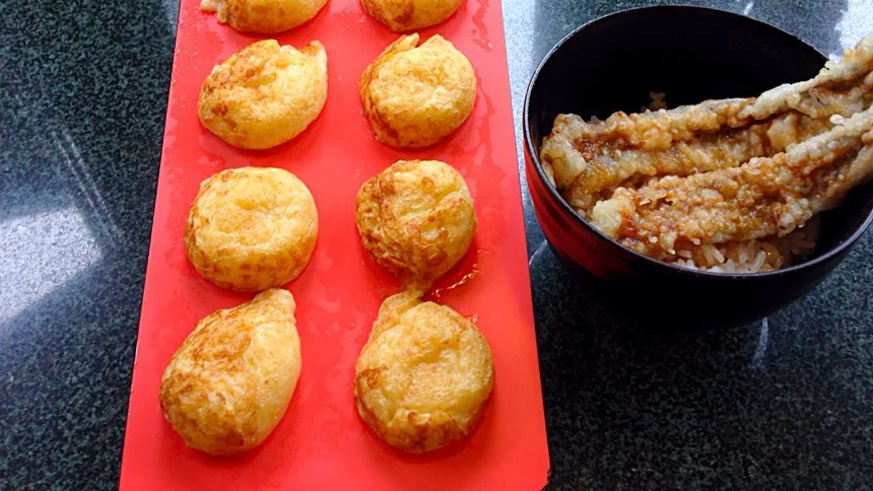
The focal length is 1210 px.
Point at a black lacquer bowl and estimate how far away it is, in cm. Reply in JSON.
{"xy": [682, 76], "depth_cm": 42.6}
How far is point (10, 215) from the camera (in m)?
0.46
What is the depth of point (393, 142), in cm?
43.2
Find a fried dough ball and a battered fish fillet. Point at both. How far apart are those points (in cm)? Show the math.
Fried dough ball: at (234, 374), depth ≈ 36.7 cm
Battered fish fillet: at (724, 124), depth ≈ 39.9 cm
Offset across the image ≈ 17.3 cm
Depth offset = 39.9 − 36.7 = 3.2 cm
Straight-line distance = √(offset across the image² + depth offset²) = √(17.3² + 3.2²) = 17.6 cm
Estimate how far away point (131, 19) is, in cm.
53.2
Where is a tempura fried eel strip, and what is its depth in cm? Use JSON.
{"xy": [771, 179], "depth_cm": 37.7}
